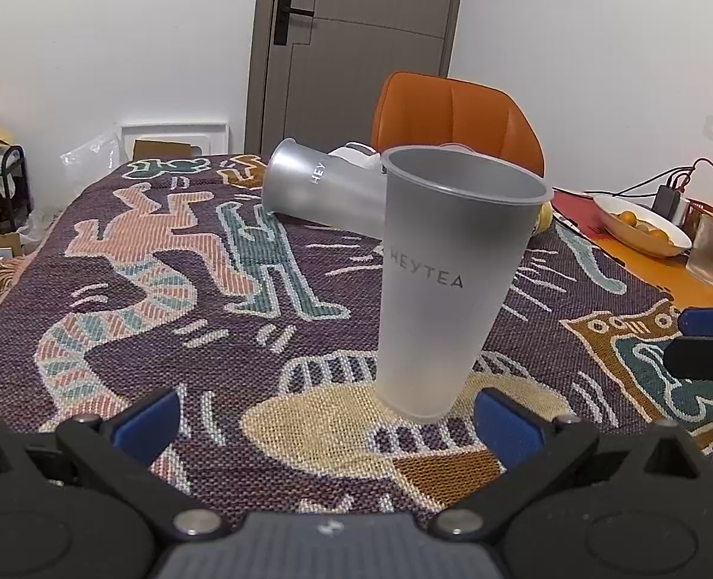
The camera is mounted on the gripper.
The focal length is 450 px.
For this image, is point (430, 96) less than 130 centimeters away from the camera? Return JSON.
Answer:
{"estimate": true}
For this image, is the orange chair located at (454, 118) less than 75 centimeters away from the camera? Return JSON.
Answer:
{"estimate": false}
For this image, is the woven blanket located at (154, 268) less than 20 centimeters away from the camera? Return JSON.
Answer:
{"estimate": false}
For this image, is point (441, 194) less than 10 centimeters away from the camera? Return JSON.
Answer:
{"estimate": false}
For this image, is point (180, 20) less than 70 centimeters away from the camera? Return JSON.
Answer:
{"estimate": false}
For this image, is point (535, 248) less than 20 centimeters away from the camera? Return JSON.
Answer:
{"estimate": false}
